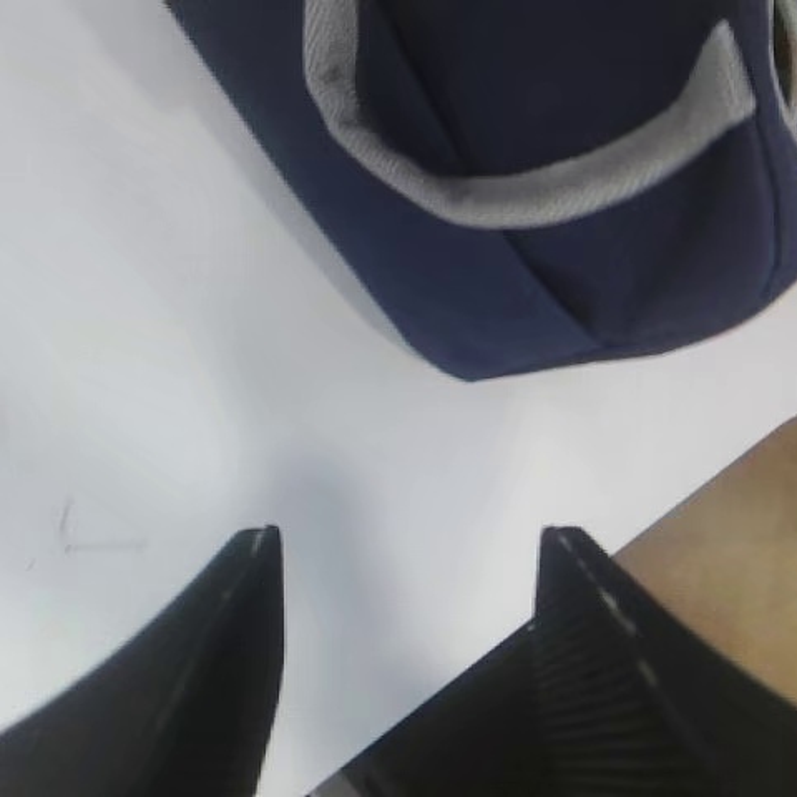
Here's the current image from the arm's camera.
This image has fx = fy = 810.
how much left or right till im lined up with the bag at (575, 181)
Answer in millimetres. 44 mm right.
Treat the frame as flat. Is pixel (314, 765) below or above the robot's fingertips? Below.
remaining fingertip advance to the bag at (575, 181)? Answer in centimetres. About 12 cm.
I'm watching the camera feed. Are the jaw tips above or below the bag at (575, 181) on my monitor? Below.
